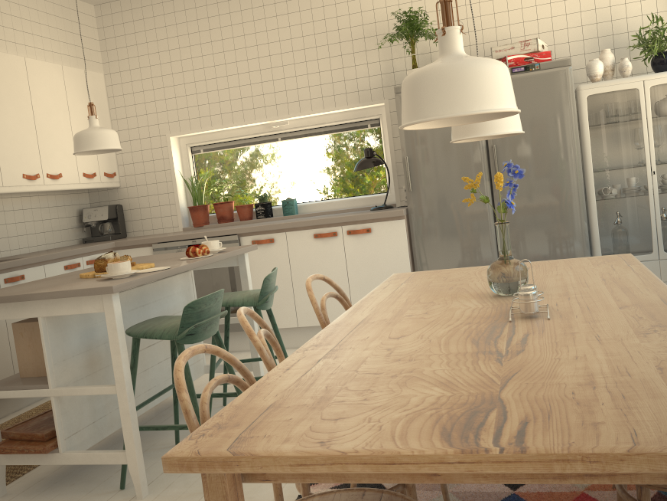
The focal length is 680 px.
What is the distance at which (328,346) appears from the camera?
1605 millimetres

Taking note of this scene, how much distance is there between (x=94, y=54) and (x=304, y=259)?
2588mm

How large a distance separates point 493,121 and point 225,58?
152 inches

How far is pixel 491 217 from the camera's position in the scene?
4487 mm

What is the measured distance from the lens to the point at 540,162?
4351 millimetres

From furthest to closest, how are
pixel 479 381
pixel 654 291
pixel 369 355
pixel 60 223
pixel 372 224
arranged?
pixel 60 223 → pixel 372 224 → pixel 654 291 → pixel 369 355 → pixel 479 381

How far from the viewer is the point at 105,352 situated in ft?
10.3

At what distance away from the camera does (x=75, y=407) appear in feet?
9.54

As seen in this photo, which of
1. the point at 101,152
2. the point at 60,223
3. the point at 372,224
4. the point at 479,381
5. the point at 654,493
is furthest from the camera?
the point at 60,223

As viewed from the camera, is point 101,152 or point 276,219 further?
point 276,219

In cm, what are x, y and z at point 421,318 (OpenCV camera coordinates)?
(23, 18, 179)

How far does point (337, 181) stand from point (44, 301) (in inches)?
121

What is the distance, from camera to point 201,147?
5765mm

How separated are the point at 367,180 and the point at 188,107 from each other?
1.59 metres

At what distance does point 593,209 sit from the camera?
4356 millimetres

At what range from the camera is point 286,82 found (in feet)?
17.4

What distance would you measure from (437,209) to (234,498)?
363 centimetres

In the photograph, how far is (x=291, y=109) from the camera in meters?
5.31

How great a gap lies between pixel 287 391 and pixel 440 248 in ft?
11.2

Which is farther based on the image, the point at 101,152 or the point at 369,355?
the point at 101,152

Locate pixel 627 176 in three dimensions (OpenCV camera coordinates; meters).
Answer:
(1.87, -0.47, 4.28)

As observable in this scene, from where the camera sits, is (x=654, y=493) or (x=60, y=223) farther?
(x=60, y=223)

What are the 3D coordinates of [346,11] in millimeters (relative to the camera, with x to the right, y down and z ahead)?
(96, -1803, 5104)
